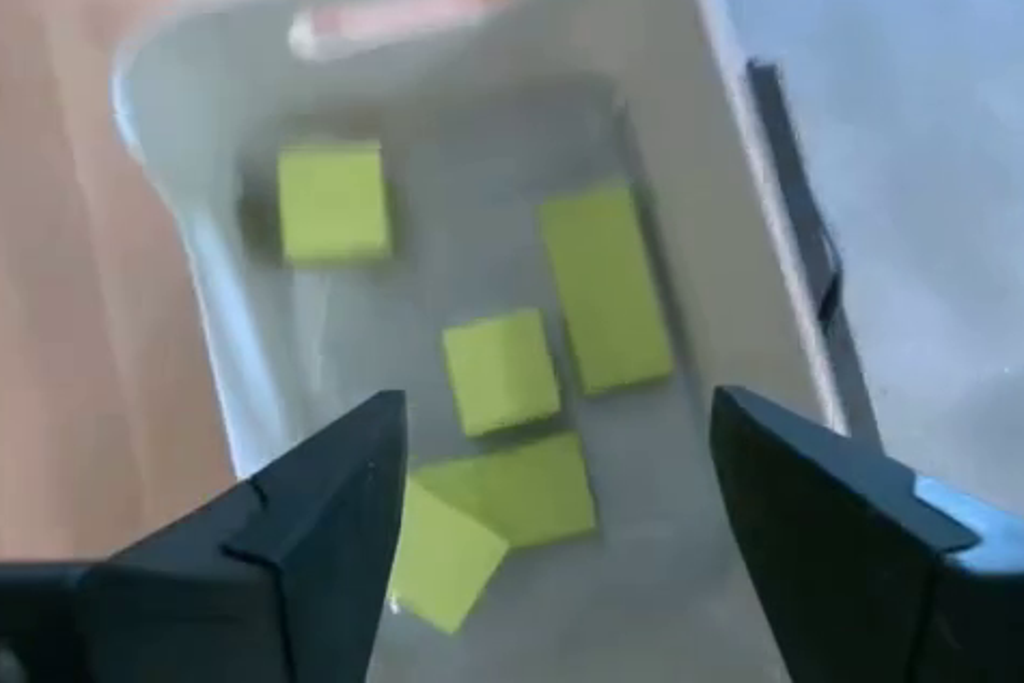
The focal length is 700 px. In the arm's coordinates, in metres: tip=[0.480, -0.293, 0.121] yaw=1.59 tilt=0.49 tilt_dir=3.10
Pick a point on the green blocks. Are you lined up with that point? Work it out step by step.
Green blocks: pixel (499, 373)
Spot straight below the gripper: (525, 402)
Gap right in the image: about -0.008 m
Gap up in the image: about 0.008 m
Image right, in the arm's axes = (cos(yaw), sin(yaw)) = (cos(1.59), sin(1.59)) = (-0.019, 1.000)
Image up, in the arm's axes = (-sin(yaw), cos(yaw)) = (-1.000, -0.019)
Move = gap right * image right + gap up * image up = -0.008 * (-0.019, 1.000) + 0.008 * (-1.000, -0.019) = (-0.008, -0.008) m
New position = tip + move = (0.480, -0.293) + (-0.008, -0.008) = (0.472, -0.301) m
Distance to move = sqrt((-0.008)^2 + (-0.008)^2) = 0.011 m
Lined up (within 0.02 m)? 0.011 < 0.02, so yes
